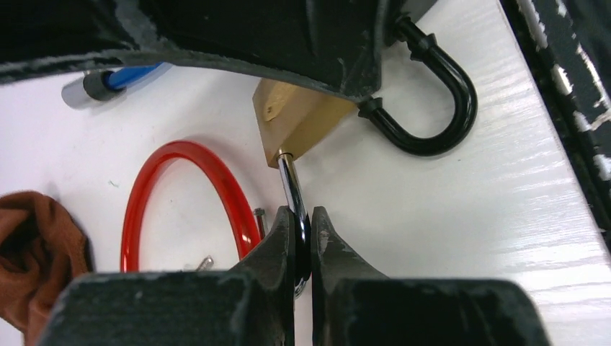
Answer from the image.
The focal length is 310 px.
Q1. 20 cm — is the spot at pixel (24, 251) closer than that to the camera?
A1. No.

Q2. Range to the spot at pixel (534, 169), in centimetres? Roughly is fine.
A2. 12 cm.

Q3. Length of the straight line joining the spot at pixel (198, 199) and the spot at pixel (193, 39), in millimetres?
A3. 166 mm.

